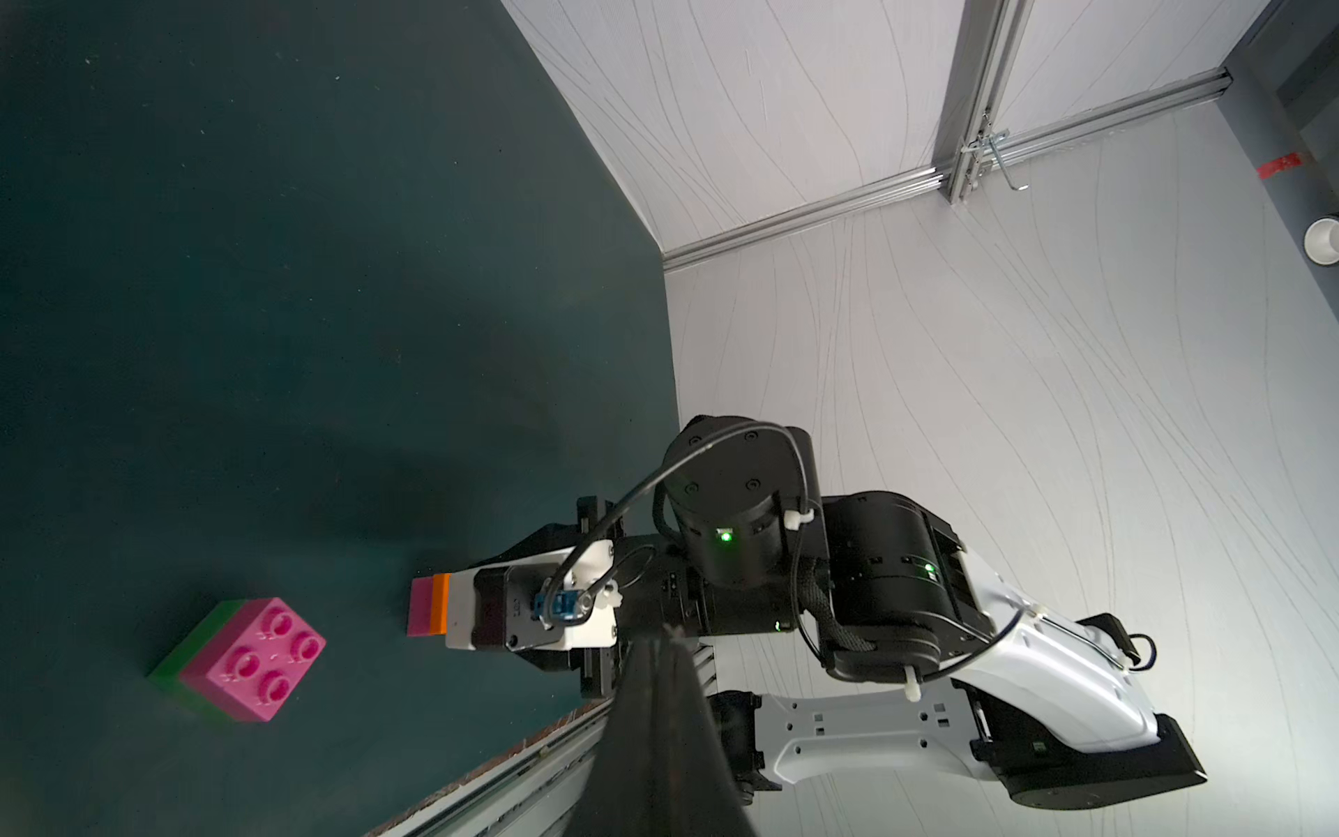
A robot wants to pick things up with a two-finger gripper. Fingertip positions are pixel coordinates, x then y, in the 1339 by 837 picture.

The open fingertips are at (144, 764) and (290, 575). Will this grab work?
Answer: Yes

